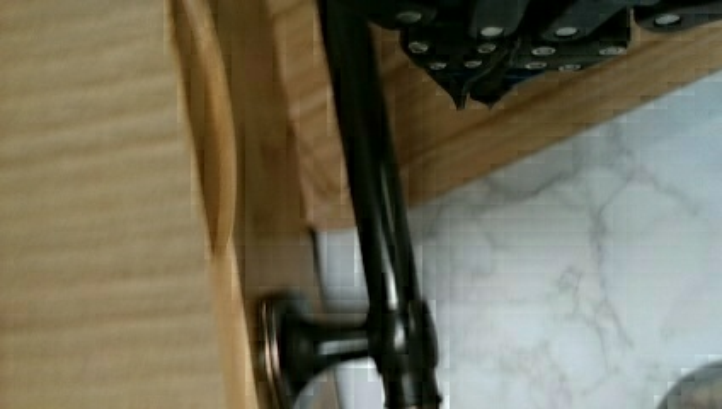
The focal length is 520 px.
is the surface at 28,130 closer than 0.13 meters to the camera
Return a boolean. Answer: false
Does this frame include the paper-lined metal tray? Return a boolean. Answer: false
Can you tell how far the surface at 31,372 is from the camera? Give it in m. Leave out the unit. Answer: 0.319
